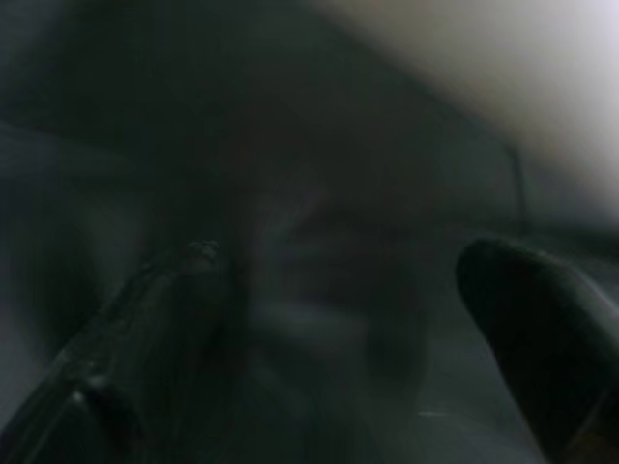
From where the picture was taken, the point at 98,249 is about 9.2cm away.
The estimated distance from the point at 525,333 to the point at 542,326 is 0.5cm.
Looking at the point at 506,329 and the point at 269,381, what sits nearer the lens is the point at 506,329.
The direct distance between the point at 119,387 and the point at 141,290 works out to 1.5cm.
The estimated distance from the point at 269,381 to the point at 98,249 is 5.4cm.
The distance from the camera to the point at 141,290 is 6.5cm.
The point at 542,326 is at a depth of 6.8cm.
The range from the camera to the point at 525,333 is 7.3cm.
